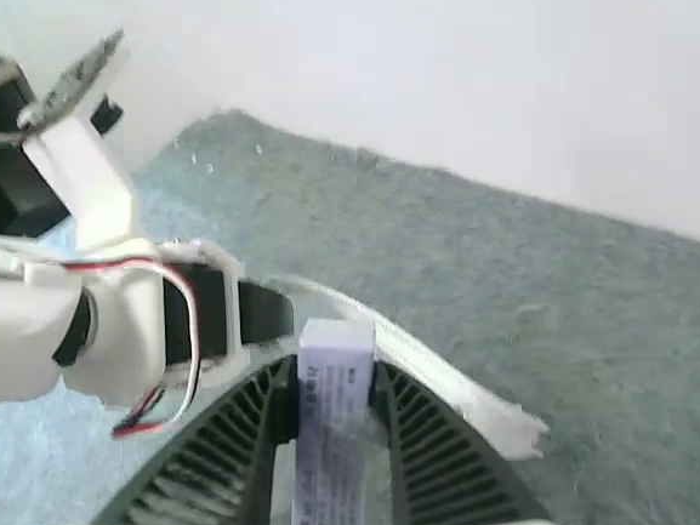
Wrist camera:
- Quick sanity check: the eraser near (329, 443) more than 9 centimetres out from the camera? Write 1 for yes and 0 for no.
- 1
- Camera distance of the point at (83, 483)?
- ~42.5 centimetres
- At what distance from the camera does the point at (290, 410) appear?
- ~12.3 centimetres
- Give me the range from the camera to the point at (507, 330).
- ~46.0 centimetres
